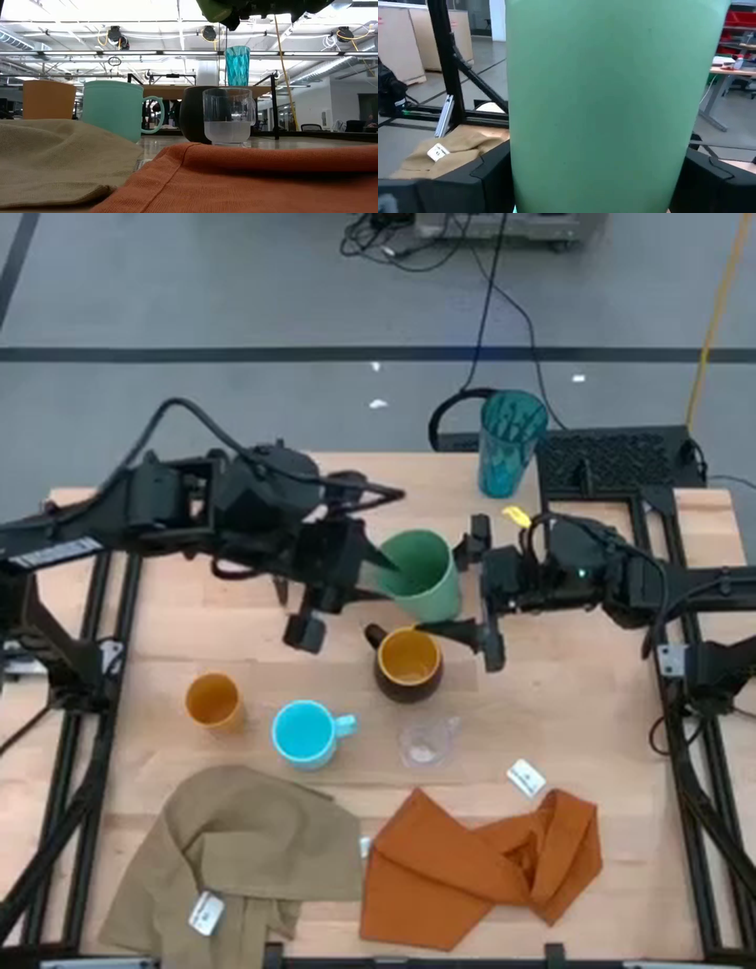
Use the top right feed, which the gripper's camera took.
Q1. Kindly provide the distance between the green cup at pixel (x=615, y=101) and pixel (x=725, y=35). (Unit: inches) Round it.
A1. Roughly 194 in in a straight line.

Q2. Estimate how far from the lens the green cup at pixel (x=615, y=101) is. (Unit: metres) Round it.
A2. Close to 0.05 m.

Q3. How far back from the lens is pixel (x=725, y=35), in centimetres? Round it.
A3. That's 365 cm.

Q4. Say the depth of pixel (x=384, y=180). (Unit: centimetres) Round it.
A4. Close to 4 cm.

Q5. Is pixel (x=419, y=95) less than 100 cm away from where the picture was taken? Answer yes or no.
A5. no

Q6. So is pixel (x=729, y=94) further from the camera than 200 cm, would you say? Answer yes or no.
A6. yes

